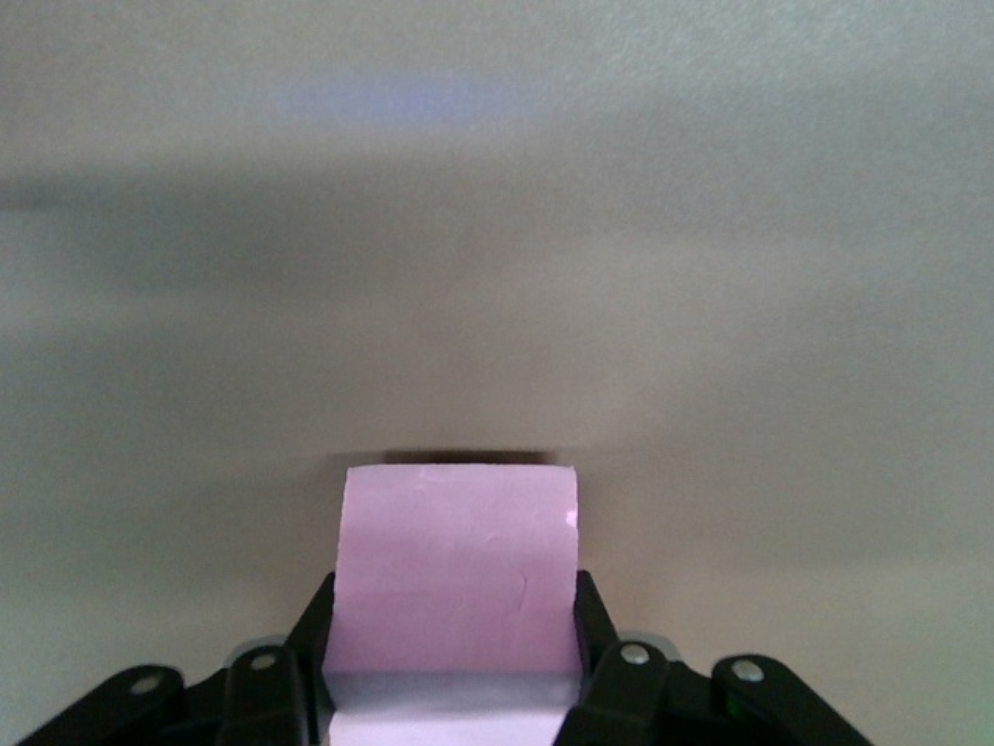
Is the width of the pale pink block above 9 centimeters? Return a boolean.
False
